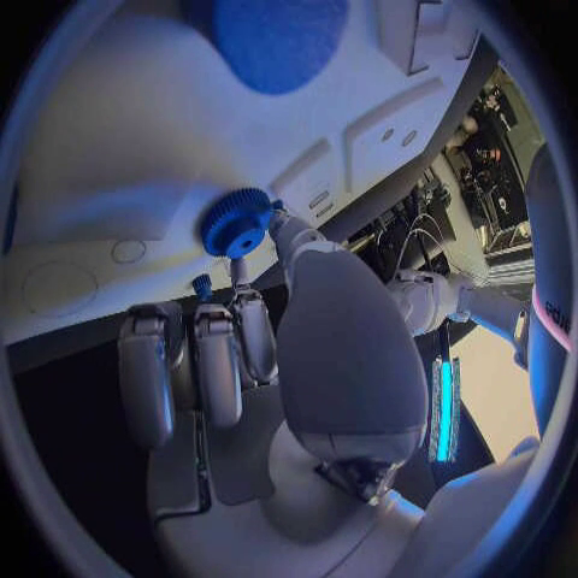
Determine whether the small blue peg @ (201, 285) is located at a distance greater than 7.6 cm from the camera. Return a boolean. True
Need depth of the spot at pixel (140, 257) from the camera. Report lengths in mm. I'd estimate 87 mm.
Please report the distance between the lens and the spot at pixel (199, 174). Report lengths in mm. 71 mm from the camera.
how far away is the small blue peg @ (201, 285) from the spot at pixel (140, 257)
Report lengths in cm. It's about 8.7 cm.
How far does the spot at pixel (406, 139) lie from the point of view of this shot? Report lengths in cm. It's about 11.8 cm away.
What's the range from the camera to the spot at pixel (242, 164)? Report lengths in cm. Depth: 8.3 cm.
